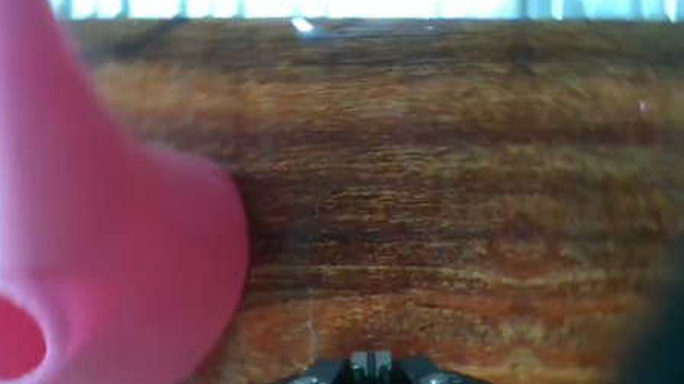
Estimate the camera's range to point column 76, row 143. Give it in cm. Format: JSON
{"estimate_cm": 24.5}

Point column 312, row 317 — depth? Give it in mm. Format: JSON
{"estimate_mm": 482}

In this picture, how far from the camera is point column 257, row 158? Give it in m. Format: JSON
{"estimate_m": 0.486}

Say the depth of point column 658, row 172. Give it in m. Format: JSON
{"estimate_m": 0.473}

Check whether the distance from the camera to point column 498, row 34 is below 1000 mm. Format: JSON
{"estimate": true}

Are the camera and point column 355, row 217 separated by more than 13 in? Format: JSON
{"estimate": true}

